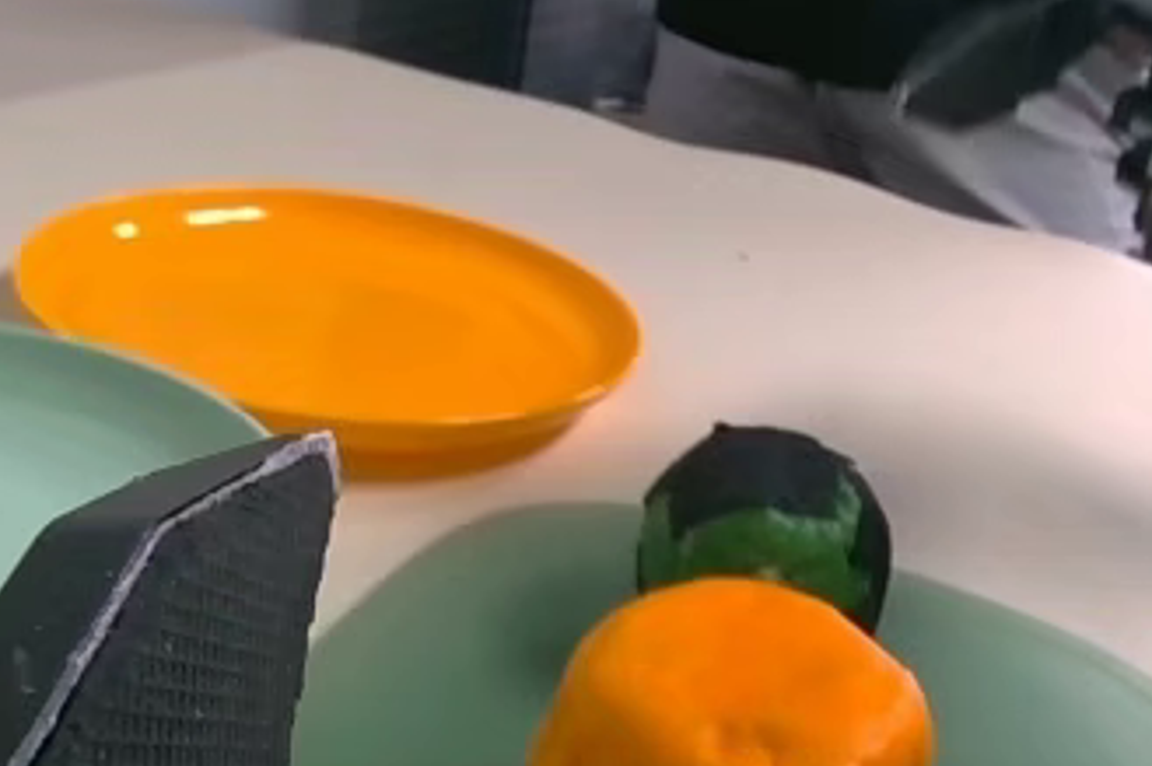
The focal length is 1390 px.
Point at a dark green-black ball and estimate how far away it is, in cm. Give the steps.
Position in the image: (758, 505)
Endpoints: (646, 498), (891, 540)
Size in pixels = sqrt((891 - 646)^2 + (540 - 498)^2) = 249 px
Real size ≈ 5.4 cm
Distance = focal length * real size / size in pixels = 1390 * 5.4 / 249 = 30.1 cm
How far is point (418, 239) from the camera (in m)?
0.540
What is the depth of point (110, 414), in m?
0.350
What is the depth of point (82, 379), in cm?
35.4
